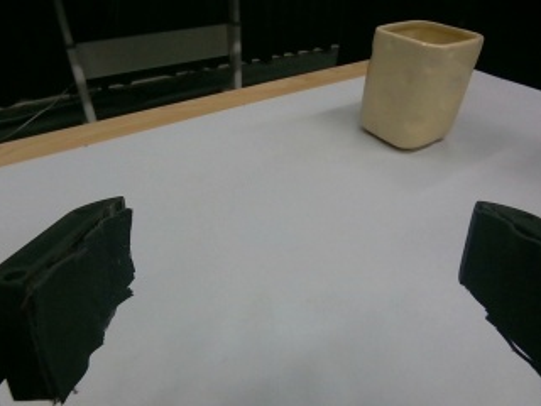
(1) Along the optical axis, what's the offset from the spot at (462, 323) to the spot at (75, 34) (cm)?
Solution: 126.3
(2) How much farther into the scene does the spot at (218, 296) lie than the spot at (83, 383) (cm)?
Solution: 4.8
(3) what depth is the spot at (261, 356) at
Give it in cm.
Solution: 21.0
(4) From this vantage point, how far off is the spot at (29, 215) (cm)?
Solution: 29.8
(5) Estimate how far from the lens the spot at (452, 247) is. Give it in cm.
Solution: 28.5
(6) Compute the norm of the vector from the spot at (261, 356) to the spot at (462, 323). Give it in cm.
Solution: 12.8
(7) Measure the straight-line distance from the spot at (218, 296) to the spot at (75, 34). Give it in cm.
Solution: 165.9
